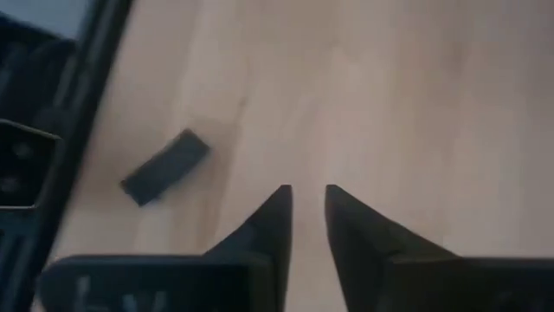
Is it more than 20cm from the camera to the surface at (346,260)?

No.

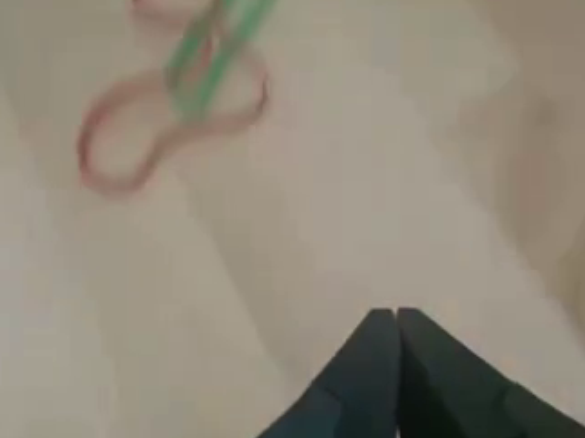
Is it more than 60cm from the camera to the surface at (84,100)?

No.

